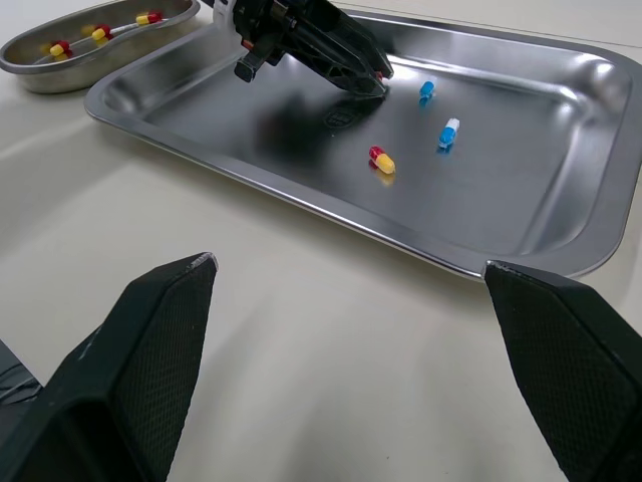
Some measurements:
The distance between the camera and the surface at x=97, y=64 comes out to 12 in.
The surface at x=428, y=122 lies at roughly 10 in from the camera.
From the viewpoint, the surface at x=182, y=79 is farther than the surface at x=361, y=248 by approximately 5 in.
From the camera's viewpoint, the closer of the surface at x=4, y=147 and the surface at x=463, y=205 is the surface at x=463, y=205.
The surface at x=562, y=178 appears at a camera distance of 8 in.
